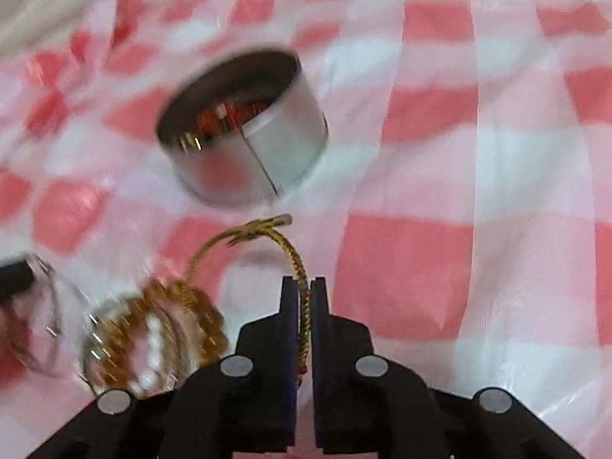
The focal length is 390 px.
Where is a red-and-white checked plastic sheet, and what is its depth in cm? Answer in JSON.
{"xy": [558, 194], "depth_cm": 14.5}
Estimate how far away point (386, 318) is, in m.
0.14
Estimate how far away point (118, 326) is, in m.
0.18
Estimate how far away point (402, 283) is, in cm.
15.1
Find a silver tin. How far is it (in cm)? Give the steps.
Position in the image: (254, 162)
Opposite edges: (173, 163), (315, 100)
Span in the image = √((315 - 173)² + (163 - 100)²) = 155 px
Real span ≈ 8.8 cm
Distance = focal length · real span / span in the image = 390 · 8.8 / 155 = 22.1 cm
